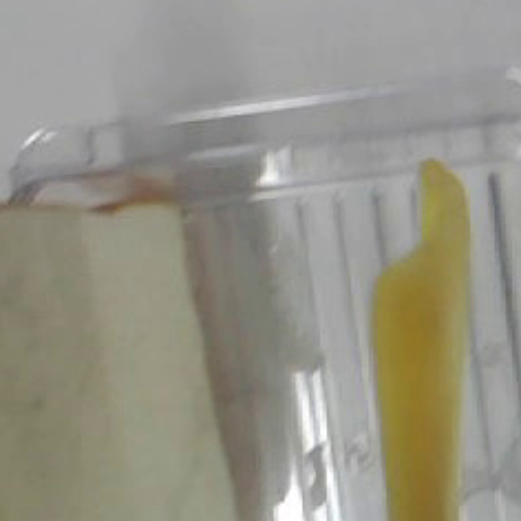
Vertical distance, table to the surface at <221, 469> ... 0.025m
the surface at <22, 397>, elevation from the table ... 0.102m
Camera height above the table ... 0.313m
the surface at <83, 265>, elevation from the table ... 0.071m
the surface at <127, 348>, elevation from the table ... 0.060m
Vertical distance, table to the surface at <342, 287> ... 0.000m
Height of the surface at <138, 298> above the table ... 0.051m
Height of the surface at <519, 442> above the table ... 0.000m
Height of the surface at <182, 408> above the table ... 0.039m
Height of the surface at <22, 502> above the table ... 0.108m
